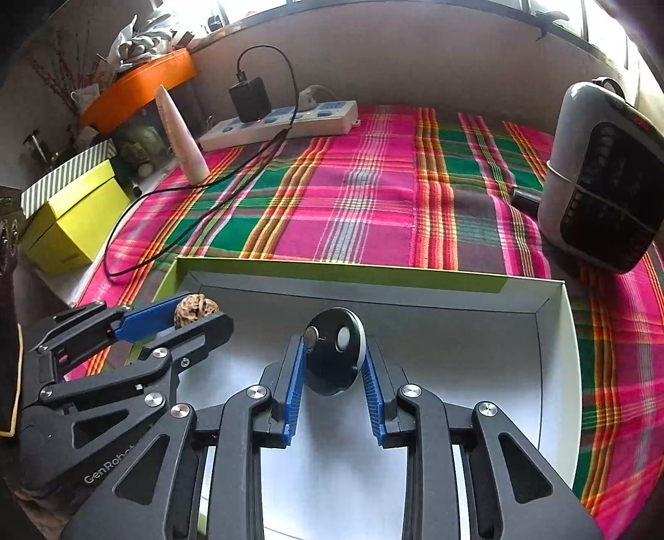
- what is distance of the point at <402, 289> to the camera
[meters] Return JSON.
- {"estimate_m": 0.131}
- How far is the point at <349, 153> from where the picture was taken (meters)? Return JSON.
- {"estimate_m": 0.252}
- quick check: the point at <431, 339> or the point at <286, 437> closer to cam? Return JSON.
- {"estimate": "point at <286, 437>"}
- What depth would a depth sensor at the camera report for the point at <499, 291> (meters)? Return JSON.
- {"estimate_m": 0.113}
- I need to know which is nearer the camera, the point at <484, 453> or the point at <533, 388>. Return JSON.
- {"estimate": "point at <484, 453>"}
- How far apart, point to point, are the point at <533, 388> and the point at <484, 453> (meters)? Return JSON.
- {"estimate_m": 0.087}
- Tell me the distance between the point at <286, 437> and the point at <431, 339>. [meters] Return JSON.
- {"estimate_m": 0.094}
